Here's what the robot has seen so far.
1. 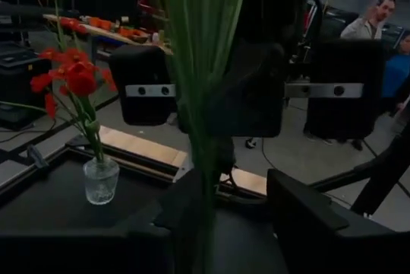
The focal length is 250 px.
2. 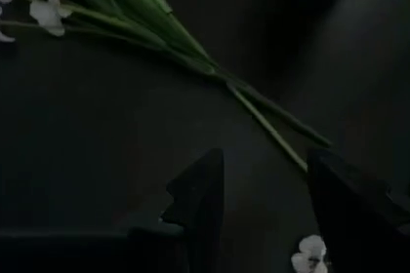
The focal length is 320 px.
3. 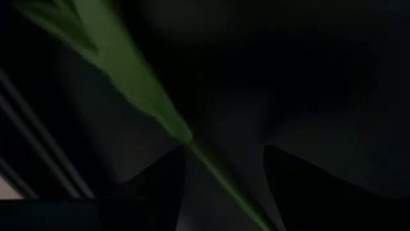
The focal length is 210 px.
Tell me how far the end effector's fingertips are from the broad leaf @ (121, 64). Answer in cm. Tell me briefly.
My estimate: 6.7 cm.

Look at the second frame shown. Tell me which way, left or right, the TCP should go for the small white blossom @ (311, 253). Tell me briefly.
Looks like right.

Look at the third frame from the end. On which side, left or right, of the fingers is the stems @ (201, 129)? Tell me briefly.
Left, I think.

